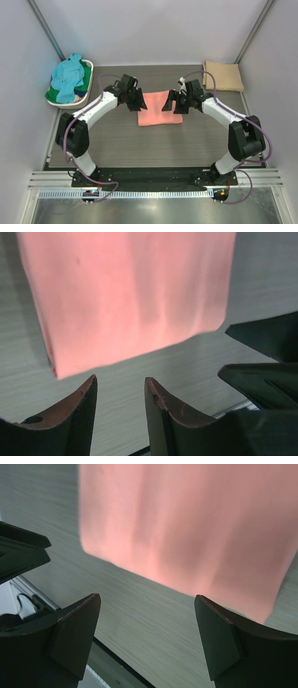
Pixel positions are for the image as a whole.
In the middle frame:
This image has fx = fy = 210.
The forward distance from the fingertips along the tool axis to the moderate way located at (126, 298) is 9.5 centimeters.
